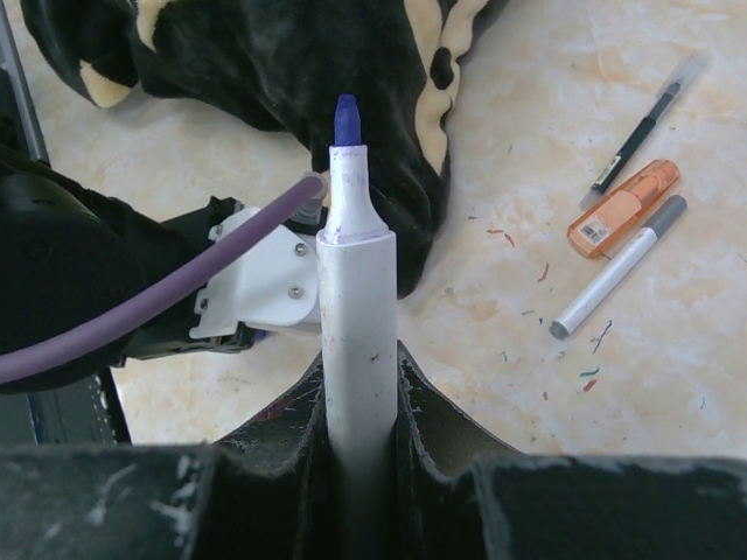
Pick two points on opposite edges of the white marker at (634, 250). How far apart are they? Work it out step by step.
Physical size ≈ 12.2 cm
Edges: (555, 335), (683, 199)
Apparent size = √((683 − 555)² + (335 − 199)²) = 187 px
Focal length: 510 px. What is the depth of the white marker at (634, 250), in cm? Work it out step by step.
Depth = focal length × physical size / apparent size = 510 × 12.2 / 187 = 33.3 cm
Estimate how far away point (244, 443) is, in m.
0.077
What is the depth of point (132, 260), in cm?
15.9
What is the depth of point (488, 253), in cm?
35.6
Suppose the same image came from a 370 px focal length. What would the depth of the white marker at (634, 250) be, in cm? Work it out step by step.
Depth = focal length × physical size / apparent size = 370 × 12.2 / 187 = 24.1 cm
